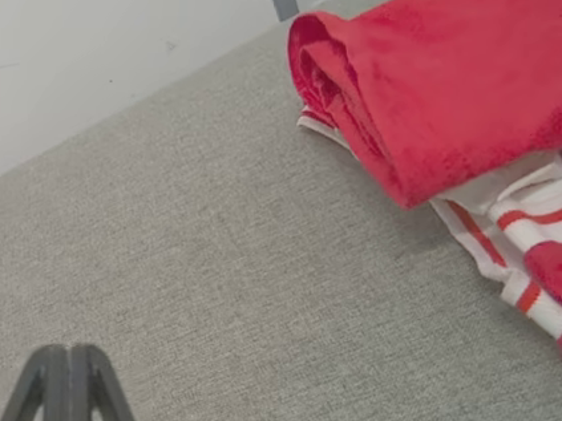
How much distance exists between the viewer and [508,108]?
0.23 m

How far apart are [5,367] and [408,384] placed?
0.16 meters

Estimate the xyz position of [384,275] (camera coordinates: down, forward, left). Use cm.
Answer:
(2.3, 25.2, -3.4)

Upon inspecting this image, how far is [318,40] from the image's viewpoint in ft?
0.99

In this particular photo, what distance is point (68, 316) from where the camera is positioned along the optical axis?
0.912ft

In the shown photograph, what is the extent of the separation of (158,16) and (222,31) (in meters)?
0.07

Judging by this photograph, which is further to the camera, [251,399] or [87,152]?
[87,152]

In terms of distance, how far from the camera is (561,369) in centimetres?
21.2

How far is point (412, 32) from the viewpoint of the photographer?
28.4 cm

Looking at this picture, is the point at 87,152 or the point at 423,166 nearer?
the point at 423,166

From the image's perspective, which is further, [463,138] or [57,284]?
[57,284]

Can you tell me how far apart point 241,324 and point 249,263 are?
1.25 inches

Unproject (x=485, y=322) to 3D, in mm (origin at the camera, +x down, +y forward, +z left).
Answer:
(35, 230, -60)

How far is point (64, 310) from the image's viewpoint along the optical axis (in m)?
0.28

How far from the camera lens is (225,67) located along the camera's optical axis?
445 mm

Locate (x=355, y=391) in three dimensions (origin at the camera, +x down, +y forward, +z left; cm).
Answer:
(5.6, 22.0, -2.2)

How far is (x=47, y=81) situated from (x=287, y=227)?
41.1cm

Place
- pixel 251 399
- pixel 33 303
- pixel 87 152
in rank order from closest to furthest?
pixel 251 399 → pixel 33 303 → pixel 87 152

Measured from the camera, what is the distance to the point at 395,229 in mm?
269

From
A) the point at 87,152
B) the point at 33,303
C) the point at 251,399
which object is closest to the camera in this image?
the point at 251,399

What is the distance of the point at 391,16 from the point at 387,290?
4.60 inches

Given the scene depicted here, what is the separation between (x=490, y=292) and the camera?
238 mm

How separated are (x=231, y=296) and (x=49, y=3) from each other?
0.43 m
